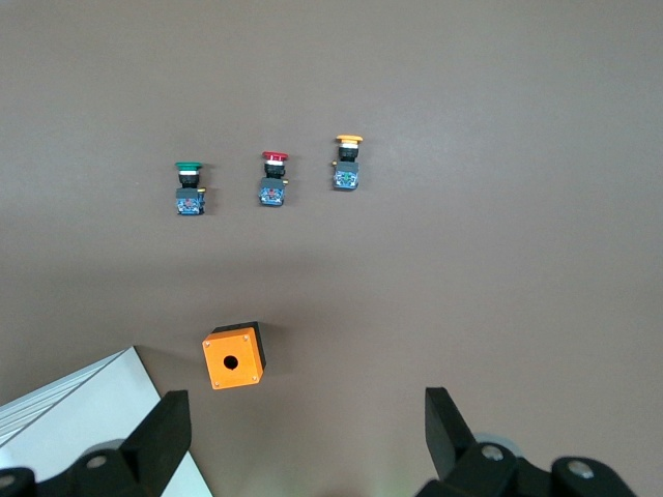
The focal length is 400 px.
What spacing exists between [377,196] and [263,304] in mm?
250

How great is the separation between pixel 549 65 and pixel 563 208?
214mm

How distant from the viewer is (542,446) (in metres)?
0.675

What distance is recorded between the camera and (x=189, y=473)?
0.655 meters

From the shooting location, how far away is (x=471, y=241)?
2.056ft

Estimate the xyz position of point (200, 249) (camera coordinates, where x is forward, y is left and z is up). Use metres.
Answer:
(0.634, 0.211, 0.002)

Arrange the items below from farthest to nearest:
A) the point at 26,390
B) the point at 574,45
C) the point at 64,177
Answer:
the point at 26,390
the point at 64,177
the point at 574,45

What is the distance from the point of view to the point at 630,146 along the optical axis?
602mm

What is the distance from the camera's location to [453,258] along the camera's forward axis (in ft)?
2.069

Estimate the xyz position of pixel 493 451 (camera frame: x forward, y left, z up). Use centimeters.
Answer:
(10.3, -4.1, -5.2)

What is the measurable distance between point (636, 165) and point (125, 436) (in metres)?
0.844

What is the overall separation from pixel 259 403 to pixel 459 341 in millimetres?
347

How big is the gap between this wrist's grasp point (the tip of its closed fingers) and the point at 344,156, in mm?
470

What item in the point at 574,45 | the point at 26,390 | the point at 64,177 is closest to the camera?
the point at 574,45

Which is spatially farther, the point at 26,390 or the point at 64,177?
the point at 26,390

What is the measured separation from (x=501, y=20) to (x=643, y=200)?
1.149ft

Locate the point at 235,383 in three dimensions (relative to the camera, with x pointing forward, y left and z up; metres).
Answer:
(0.599, 0.147, -0.200)

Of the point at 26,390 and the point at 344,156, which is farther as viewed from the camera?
the point at 26,390

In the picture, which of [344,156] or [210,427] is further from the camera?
[210,427]

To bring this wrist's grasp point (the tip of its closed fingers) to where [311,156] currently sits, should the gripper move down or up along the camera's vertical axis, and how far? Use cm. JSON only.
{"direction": "up", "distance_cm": 20.2}

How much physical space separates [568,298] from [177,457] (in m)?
0.659

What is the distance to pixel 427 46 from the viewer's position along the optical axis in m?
0.586

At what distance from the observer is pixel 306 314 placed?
64.7 centimetres

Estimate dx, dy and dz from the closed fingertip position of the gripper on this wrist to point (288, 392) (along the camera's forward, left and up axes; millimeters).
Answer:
(503, 65, -178)

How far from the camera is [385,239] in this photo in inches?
24.73

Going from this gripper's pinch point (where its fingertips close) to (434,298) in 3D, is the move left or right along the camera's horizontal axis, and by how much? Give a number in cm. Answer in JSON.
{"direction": "right", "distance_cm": 17.2}

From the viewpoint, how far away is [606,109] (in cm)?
59.5
